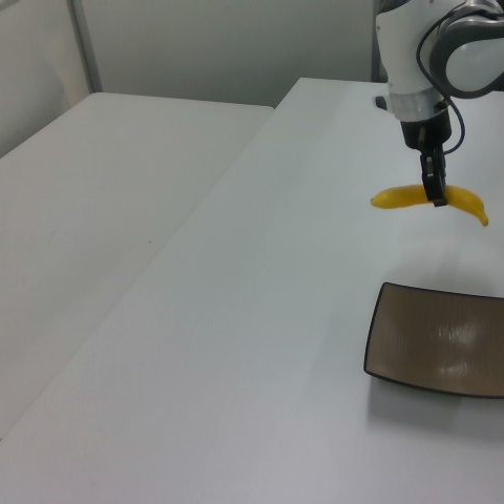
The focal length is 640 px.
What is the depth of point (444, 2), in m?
0.894
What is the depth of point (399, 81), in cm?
95.6
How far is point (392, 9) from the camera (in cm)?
89.7
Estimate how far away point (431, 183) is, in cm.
102.4
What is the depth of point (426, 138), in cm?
100.2
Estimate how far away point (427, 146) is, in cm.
101.0
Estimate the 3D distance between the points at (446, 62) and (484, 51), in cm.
4.8
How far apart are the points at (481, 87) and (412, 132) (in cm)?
17.5
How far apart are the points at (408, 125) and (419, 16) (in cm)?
17.2
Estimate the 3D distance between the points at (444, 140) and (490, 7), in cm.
20.7
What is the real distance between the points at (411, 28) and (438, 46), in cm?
7.5
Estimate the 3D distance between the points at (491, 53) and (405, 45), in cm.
13.9
